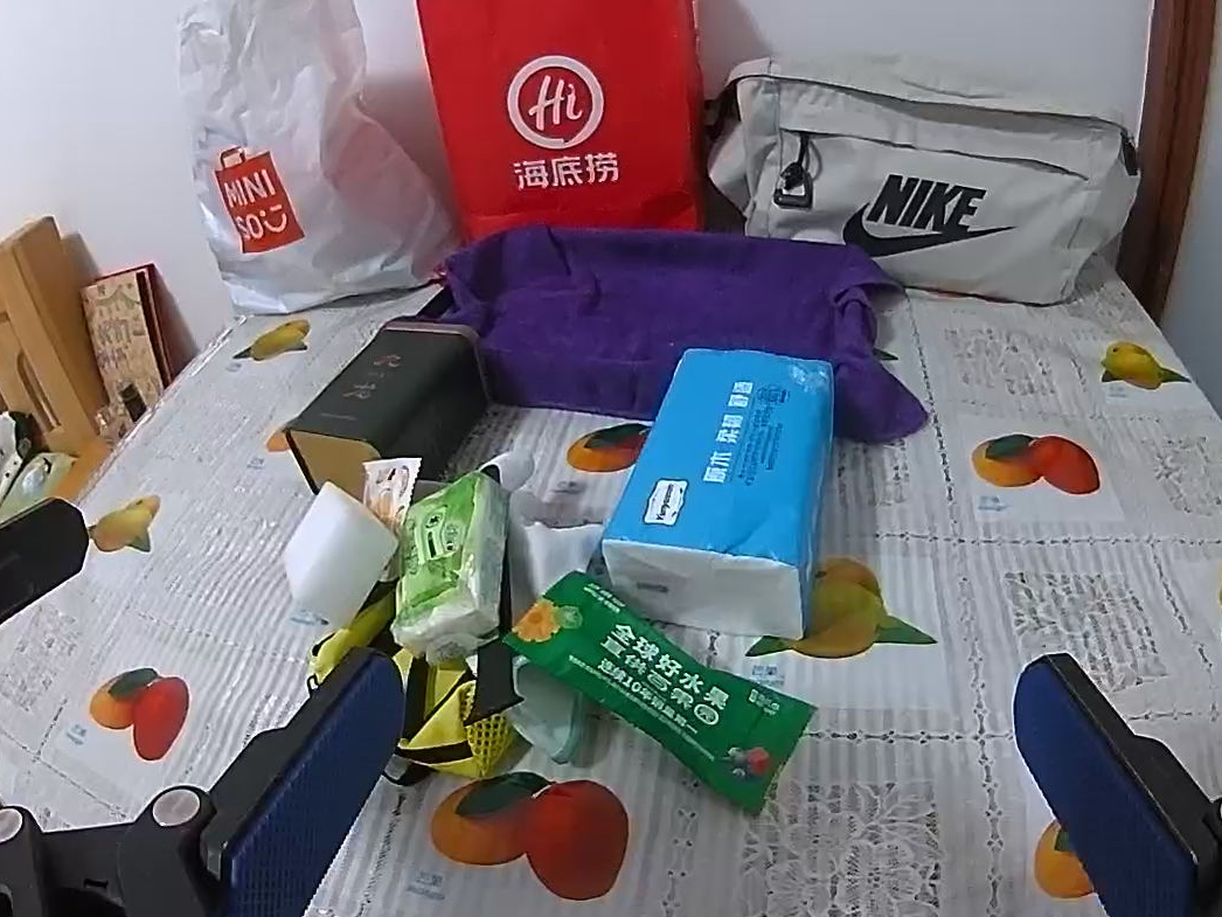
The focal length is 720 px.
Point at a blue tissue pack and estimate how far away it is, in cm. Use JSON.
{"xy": [710, 537], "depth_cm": 30.6}
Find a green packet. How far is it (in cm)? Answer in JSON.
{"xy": [724, 727], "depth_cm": 28.4}
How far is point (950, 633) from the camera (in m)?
0.324
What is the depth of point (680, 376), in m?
0.401
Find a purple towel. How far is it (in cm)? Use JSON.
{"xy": [581, 315], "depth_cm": 56.5}
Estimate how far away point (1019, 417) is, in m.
0.448
